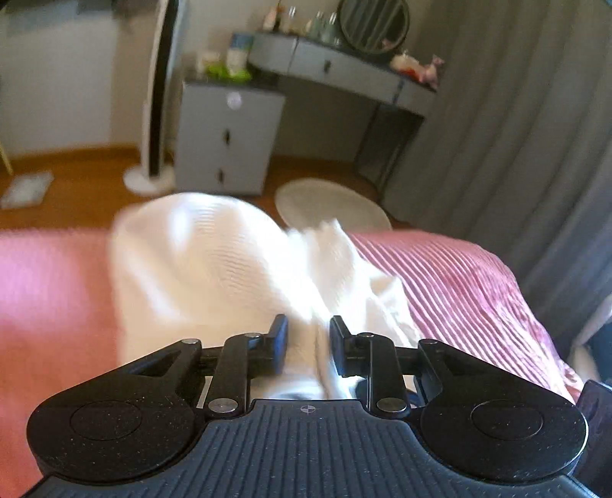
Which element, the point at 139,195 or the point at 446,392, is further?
the point at 139,195

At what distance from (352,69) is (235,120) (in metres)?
0.524

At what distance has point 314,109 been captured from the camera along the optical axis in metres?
1.459

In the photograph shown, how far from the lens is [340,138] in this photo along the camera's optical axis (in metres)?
1.650

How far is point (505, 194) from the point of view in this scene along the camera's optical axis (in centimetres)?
92.7

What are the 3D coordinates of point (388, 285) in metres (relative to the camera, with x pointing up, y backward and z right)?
(-0.036, -0.305, 0.091)

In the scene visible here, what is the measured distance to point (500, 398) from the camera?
0.053 meters

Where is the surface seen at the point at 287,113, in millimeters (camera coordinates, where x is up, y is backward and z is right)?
(765, -1431, -97)

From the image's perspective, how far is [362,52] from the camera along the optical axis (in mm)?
1227

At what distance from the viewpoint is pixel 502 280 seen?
0.408m

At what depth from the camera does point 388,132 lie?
1523 mm

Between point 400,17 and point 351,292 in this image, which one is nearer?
point 351,292

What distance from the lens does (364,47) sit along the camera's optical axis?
3.977 feet

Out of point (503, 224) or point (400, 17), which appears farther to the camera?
point (400, 17)

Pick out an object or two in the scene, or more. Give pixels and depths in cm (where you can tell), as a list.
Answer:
- round rug (333, 202): 145.4 cm
- round mirror (372, 25)
- grey drawer cabinet (224, 138): 102.9 cm
- white tower fan (153, 95): 92.5 cm
- pink ribbed bedspread (459, 282): 36.4 cm
- white ribbed knit garment (214, 264)

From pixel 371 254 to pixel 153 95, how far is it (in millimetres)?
1118

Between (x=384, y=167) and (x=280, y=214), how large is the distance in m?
0.739

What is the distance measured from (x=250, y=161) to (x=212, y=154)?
16.7 centimetres
